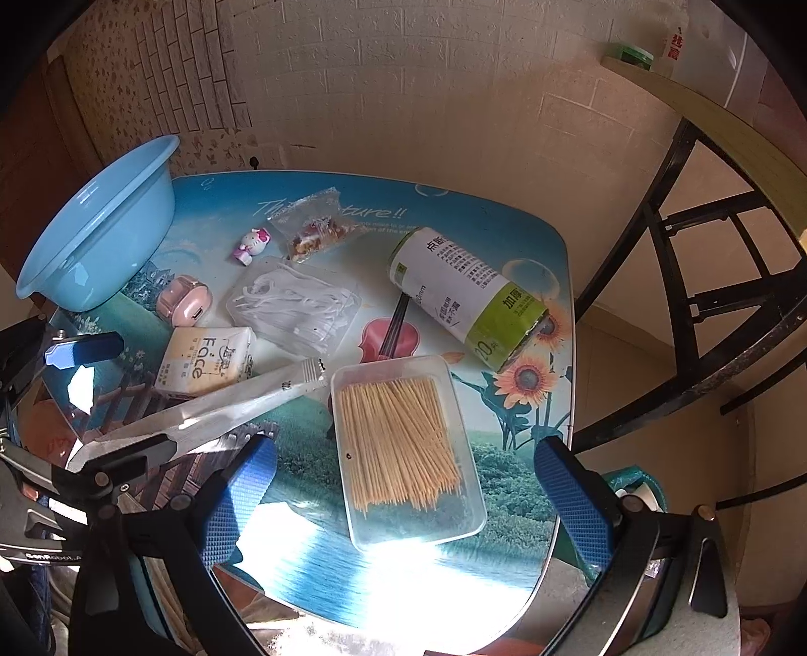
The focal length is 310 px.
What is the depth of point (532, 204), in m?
0.645
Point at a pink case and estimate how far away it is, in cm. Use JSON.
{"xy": [186, 299], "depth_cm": 17.9}
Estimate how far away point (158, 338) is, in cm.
19.4
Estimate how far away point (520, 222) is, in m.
0.269
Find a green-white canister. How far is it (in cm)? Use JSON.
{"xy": [485, 311], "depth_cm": 15.8}
